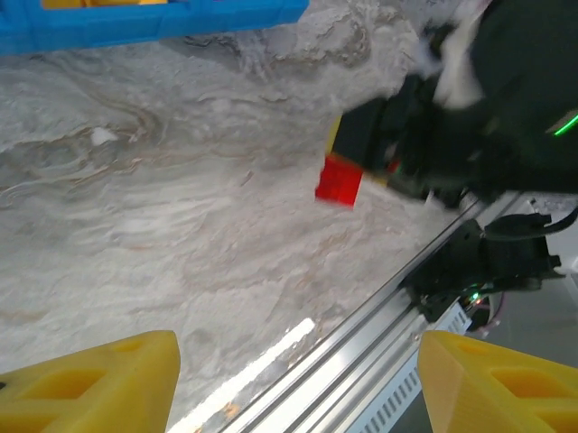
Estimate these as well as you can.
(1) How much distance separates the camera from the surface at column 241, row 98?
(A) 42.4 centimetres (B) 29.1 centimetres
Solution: (A) 42.4 centimetres
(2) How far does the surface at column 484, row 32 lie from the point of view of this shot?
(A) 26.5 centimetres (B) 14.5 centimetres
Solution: (B) 14.5 centimetres
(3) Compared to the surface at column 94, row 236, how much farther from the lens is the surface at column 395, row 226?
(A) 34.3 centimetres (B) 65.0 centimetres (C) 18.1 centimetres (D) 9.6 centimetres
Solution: (C) 18.1 centimetres
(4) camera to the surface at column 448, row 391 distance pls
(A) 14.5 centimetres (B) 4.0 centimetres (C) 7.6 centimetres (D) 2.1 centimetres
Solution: (C) 7.6 centimetres
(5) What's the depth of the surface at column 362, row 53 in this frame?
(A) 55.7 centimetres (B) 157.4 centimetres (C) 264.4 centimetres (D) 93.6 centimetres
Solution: (A) 55.7 centimetres
